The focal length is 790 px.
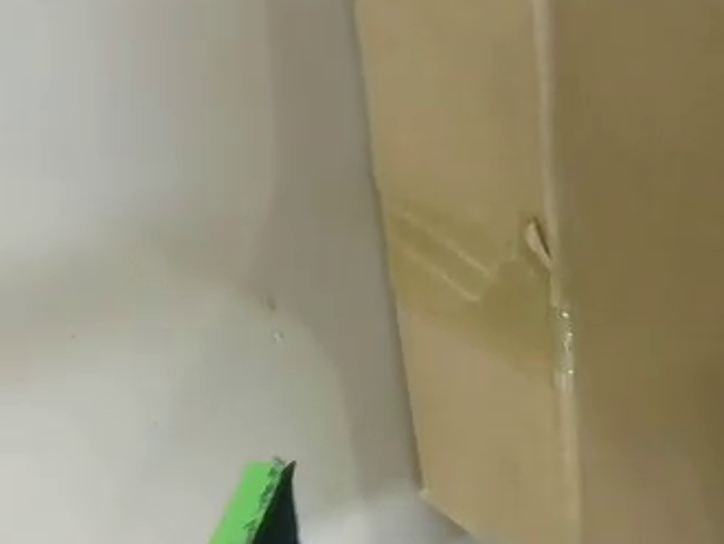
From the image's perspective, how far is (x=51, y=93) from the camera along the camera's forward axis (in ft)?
0.80

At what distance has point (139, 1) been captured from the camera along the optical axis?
0.26 meters

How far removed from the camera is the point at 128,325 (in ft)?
0.88

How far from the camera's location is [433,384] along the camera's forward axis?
0.30 meters

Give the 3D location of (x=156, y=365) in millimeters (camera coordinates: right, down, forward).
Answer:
(-73, 32, 274)

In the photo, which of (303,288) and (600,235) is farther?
(303,288)

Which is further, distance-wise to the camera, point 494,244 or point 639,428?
point 494,244

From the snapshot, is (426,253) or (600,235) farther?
(426,253)

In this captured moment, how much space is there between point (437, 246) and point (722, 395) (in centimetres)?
15.5

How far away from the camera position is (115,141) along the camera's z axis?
0.843 ft

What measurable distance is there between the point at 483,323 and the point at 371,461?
111 mm

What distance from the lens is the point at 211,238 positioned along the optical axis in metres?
0.28

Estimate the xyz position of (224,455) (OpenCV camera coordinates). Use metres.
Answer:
(-0.053, 0.068, 0.292)

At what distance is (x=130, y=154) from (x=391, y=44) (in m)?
0.10

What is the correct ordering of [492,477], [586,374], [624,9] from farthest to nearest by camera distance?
[492,477] > [586,374] > [624,9]

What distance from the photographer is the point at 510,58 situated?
0.654 ft

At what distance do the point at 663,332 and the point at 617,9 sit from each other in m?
0.06

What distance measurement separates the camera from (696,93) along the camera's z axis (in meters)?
0.12

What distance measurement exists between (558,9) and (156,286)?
16.6 centimetres

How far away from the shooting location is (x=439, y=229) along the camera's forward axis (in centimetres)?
26.1

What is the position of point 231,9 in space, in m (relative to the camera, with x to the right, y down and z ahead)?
(-0.048, -0.094, 0.273)

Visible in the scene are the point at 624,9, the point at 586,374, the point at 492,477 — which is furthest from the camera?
the point at 492,477

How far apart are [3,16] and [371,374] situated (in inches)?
7.78
